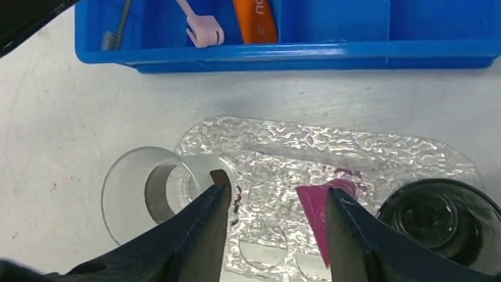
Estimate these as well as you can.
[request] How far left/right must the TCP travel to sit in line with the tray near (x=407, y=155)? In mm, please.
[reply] 112 right
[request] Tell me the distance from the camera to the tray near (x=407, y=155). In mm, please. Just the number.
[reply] 351
